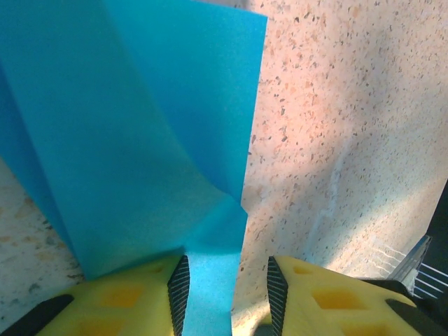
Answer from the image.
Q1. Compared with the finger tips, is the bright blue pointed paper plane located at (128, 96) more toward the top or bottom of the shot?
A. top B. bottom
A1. A

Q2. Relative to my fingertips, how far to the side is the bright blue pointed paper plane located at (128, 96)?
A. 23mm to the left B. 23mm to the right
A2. A

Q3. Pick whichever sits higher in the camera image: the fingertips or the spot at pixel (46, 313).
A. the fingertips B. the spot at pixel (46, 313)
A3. A

